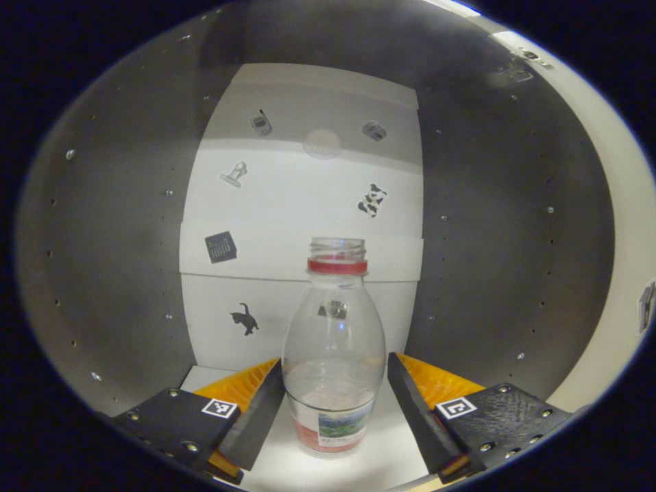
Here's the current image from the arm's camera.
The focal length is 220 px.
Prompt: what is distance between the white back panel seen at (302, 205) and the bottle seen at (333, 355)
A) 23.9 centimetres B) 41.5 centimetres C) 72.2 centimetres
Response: A

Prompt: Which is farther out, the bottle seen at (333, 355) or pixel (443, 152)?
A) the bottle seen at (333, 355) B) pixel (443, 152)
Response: B

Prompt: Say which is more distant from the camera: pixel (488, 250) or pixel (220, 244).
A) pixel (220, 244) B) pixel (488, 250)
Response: A

